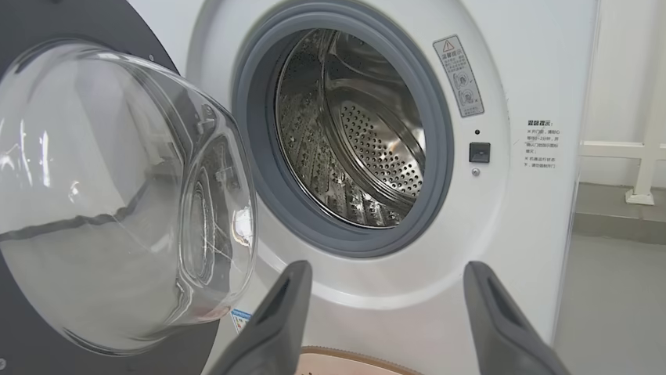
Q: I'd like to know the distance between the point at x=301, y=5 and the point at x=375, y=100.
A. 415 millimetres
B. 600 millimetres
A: A. 415 millimetres
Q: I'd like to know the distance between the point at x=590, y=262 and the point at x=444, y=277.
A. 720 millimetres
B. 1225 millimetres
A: A. 720 millimetres
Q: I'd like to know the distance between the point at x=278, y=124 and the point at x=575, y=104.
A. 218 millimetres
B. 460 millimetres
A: B. 460 millimetres
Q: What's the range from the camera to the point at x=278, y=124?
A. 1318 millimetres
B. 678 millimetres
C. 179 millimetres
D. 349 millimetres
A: B. 678 millimetres
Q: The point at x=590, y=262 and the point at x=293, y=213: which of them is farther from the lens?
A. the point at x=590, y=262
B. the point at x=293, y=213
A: A. the point at x=590, y=262
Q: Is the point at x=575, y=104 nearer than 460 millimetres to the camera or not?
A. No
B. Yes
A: B. Yes
